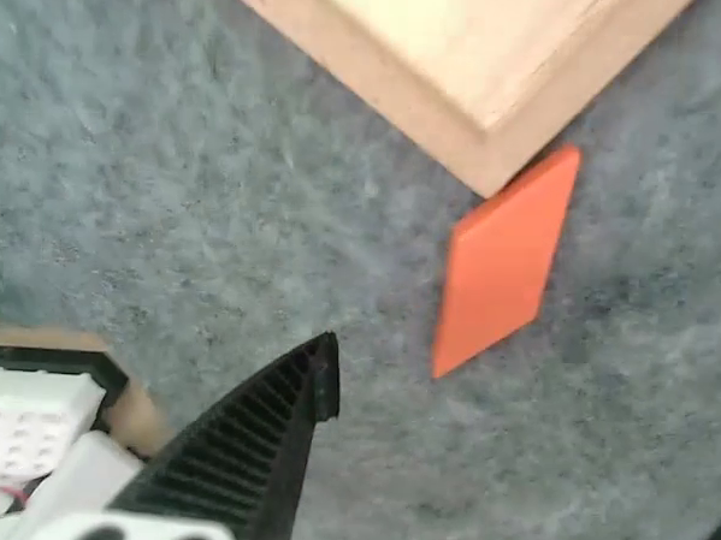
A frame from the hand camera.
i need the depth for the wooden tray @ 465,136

12.9 cm

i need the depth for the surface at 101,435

18.4 cm

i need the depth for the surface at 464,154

13.2 cm

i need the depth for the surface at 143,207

15.2 cm

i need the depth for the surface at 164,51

13.0 cm

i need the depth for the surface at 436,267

15.1 cm

